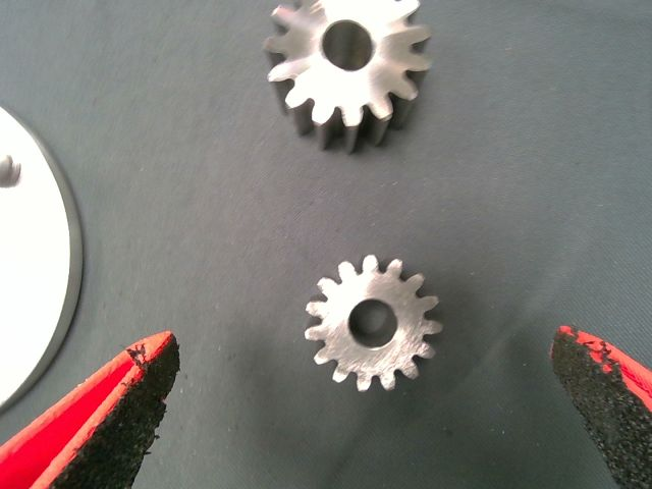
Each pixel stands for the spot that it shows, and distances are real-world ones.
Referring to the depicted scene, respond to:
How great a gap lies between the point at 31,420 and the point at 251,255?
9.8 cm

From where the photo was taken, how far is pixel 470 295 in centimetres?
13.5

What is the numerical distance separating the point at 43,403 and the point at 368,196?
13.7cm

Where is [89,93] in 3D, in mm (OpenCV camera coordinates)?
(-88, -53, 140)

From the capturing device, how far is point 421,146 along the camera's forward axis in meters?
0.137

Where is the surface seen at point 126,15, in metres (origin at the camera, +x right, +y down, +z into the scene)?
(-0.075, -0.082, 0.142)

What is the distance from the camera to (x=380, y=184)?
13.7 cm

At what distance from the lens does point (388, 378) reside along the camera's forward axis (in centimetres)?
11.5

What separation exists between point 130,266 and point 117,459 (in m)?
0.079

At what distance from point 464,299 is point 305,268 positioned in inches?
2.21

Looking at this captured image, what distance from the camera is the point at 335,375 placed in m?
0.115

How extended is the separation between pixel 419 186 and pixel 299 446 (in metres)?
0.099

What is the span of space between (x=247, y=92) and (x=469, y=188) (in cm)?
8.5

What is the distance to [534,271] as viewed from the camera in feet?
0.443

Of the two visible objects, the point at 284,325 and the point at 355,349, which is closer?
the point at 355,349

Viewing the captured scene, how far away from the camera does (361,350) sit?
4.55 inches

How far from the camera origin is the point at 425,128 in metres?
0.137

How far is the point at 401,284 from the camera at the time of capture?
0.117 metres

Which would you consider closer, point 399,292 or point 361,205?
point 399,292

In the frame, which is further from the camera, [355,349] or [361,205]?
[361,205]

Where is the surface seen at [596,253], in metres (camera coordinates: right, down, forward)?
(0.092, 0.005, 0.135)
